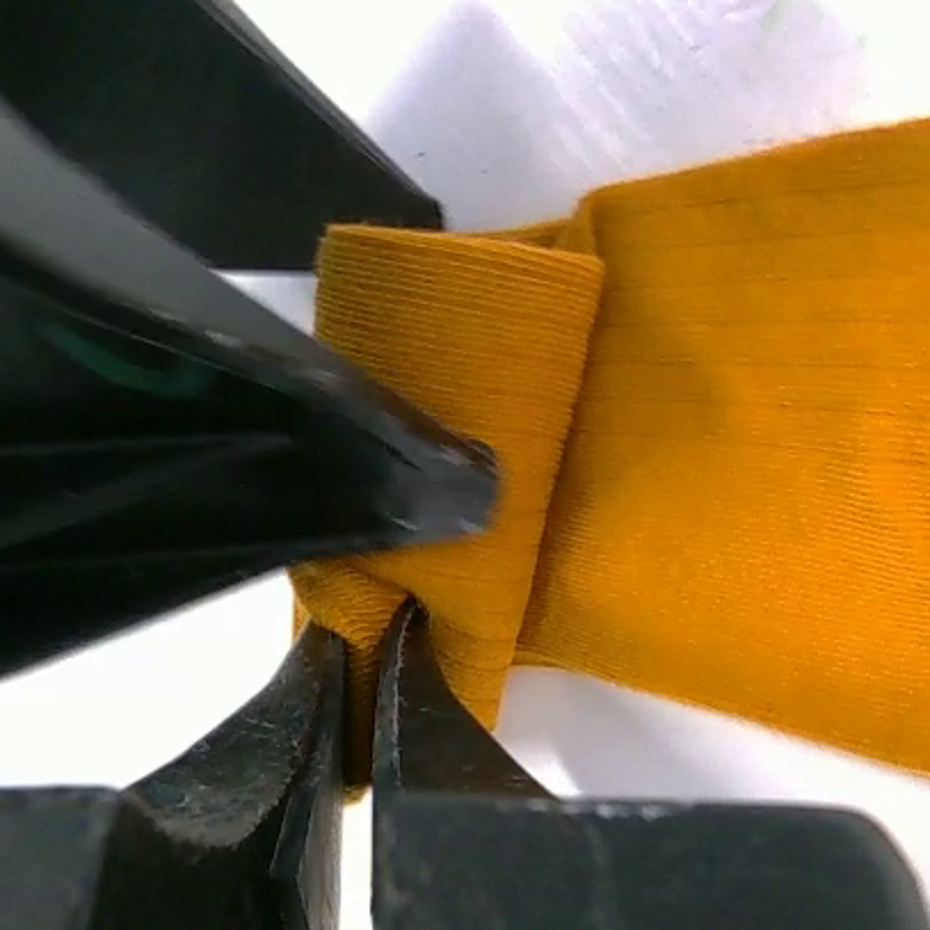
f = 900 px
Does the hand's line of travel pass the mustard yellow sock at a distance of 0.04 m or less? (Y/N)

N

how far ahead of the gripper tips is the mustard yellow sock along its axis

0.011 m

